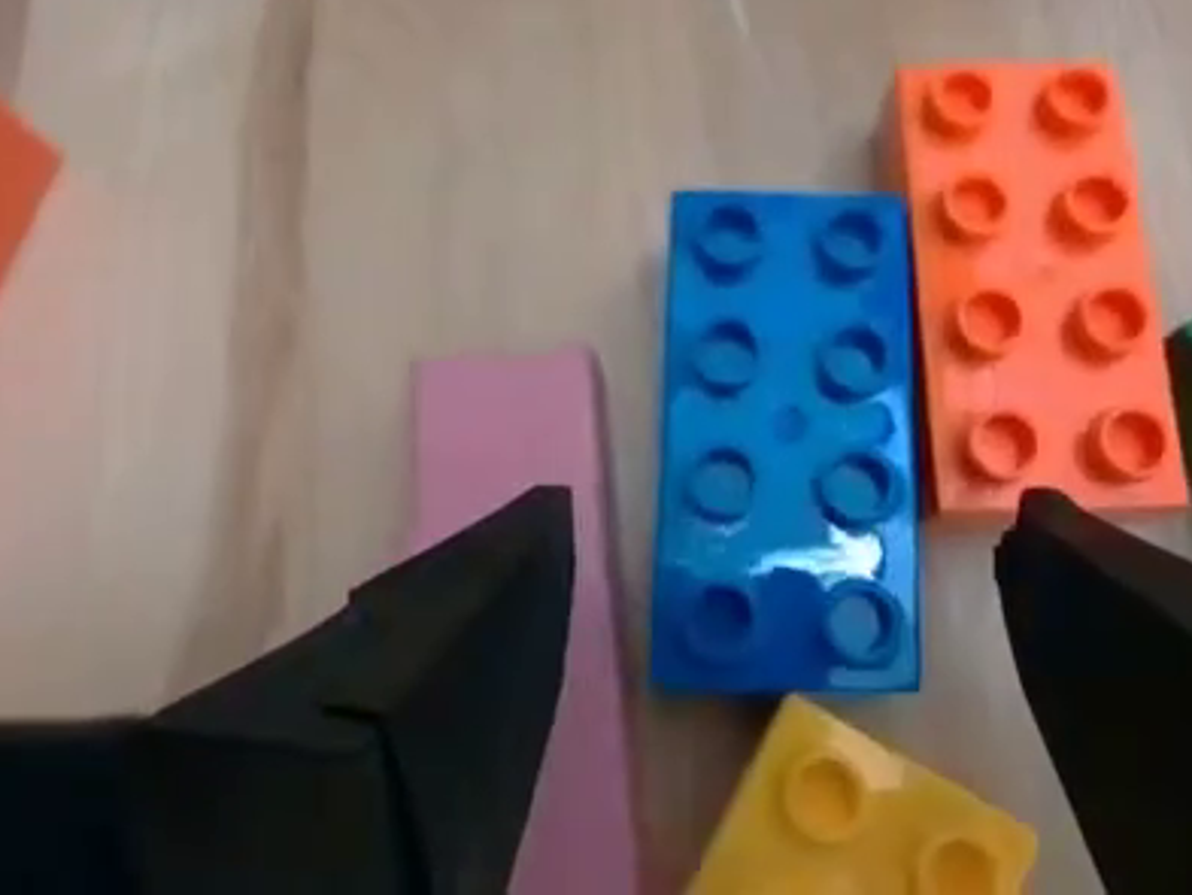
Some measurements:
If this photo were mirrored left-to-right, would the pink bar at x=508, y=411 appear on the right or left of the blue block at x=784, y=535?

right

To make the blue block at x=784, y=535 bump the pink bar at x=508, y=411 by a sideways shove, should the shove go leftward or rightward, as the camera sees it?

leftward

